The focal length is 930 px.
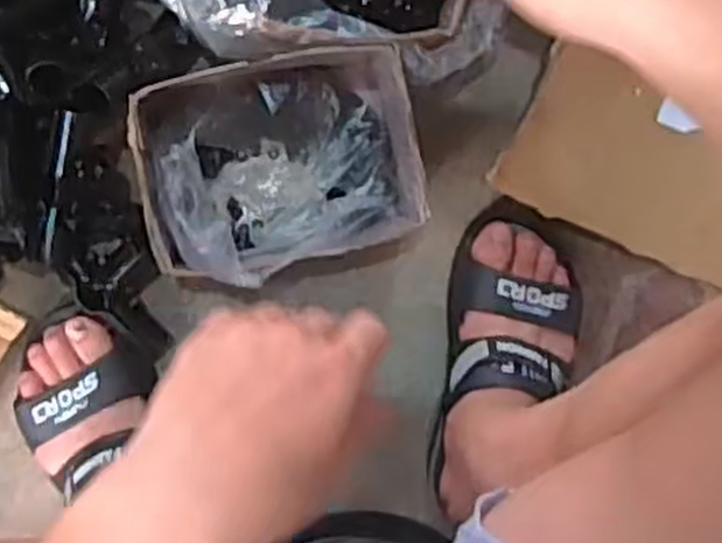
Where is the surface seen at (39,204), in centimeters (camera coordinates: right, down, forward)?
(-24.0, -4.9, 67.6)

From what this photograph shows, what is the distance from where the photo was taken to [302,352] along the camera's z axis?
0.403m

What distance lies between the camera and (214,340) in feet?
1.339

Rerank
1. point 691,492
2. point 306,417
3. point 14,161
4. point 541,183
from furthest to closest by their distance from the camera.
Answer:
point 541,183
point 14,161
point 691,492
point 306,417

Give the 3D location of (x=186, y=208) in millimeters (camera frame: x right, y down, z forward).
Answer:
(-130, -47, 680)

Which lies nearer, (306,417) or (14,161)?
(306,417)

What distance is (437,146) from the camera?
0.813 m

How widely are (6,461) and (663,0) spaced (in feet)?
2.095

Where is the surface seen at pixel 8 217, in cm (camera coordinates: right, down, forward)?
(-25.9, -3.9, 66.7)

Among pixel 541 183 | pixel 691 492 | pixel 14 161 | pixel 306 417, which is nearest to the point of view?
pixel 306 417

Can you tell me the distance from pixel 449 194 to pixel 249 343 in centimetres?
43.6

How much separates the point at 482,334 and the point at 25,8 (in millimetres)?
423

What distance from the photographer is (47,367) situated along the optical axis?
73.1cm

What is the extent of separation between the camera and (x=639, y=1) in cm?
35.3

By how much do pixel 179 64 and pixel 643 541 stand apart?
451mm

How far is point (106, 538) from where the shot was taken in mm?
344

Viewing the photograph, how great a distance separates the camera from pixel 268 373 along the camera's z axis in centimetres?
38.8

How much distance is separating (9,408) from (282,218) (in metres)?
0.271

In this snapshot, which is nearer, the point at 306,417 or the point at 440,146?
the point at 306,417

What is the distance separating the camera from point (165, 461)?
14.10 inches

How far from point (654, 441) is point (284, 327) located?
0.650 feet

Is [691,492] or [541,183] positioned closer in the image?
[691,492]

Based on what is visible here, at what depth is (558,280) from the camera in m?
0.784
